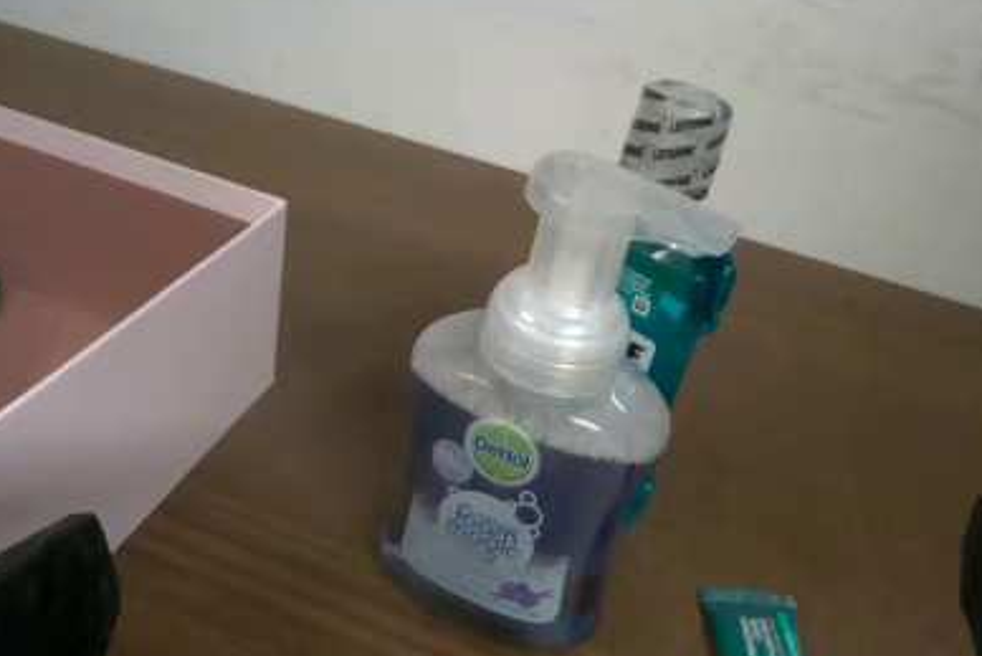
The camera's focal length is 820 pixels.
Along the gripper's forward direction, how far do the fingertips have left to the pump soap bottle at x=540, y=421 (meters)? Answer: Still 0.124 meters.
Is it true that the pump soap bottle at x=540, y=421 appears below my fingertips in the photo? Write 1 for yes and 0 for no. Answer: 0.
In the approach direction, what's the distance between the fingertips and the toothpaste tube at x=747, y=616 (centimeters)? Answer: 14.6 centimeters.
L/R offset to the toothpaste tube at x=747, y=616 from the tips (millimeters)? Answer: About 87 millimeters to the right, I think.
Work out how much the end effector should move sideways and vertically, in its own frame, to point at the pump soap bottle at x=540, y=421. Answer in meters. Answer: You'd move 0.009 meters to the right and 0.070 meters down.
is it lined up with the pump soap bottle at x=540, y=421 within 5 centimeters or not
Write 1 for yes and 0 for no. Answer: 0
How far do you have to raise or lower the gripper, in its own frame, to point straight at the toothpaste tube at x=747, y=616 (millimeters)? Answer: For the arm to point straight at the toothpaste tube at x=747, y=616, its up/down shift in gripper coordinates is 172 millimeters down.
